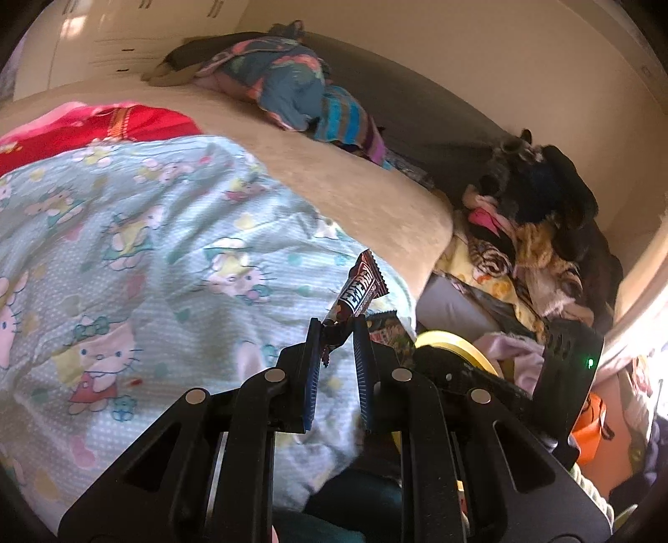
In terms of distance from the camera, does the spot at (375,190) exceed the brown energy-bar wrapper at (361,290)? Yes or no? Yes.
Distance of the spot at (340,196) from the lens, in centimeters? 67.3 centimeters.
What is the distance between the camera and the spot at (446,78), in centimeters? 130.2 centimeters.
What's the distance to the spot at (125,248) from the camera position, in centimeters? 23.7 centimeters.
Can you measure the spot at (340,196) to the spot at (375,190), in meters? 0.225 meters.
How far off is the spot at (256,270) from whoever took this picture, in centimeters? 33.4 centimeters.
